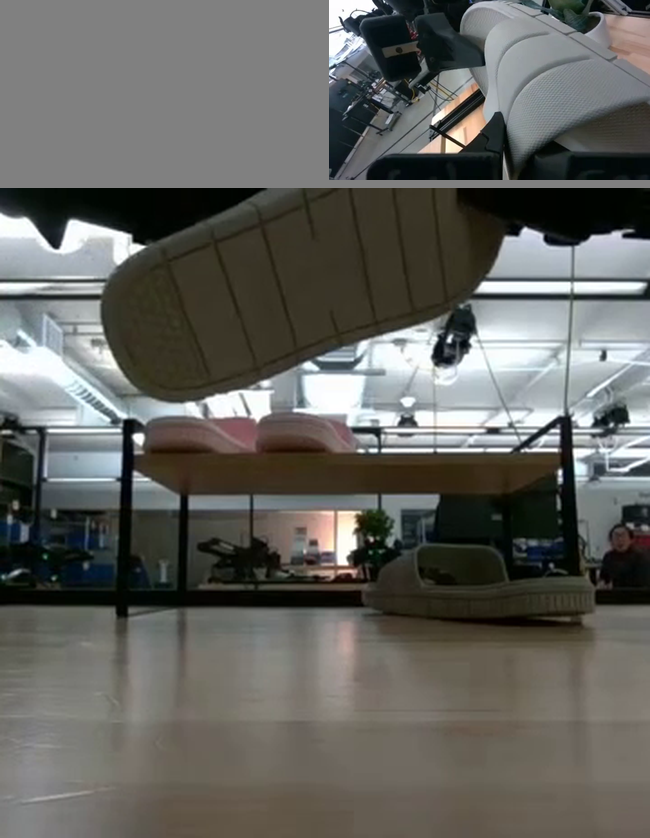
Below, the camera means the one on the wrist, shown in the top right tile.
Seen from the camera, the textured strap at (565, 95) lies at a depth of 61 mm.
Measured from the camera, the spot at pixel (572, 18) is 399 mm away.
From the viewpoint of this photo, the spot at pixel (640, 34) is 365 mm away.
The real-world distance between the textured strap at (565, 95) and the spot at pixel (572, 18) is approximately 422 mm.
